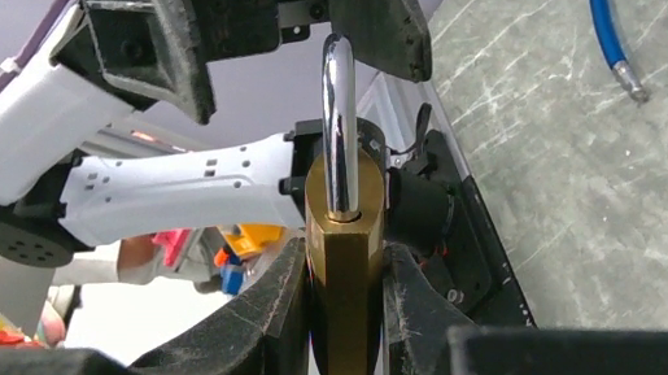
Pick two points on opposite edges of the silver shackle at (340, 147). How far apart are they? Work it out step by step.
Real span ≈ 3.8 cm
Edges: (337, 34), (343, 220)
Span in the image = √((343 - 337)² + (220 - 34)²) = 186 px
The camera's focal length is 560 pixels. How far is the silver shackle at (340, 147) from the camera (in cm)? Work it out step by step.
Distance from the camera = focal length × real span / span in the image = 560 × 3.8 / 186 = 11.4 cm
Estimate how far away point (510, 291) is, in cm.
41.0
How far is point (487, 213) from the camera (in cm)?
46.4
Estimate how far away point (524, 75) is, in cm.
47.7
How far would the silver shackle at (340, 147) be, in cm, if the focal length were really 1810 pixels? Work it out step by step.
Distance from the camera = focal length × real span / span in the image = 1810 × 3.8 / 186 = 37.0 cm
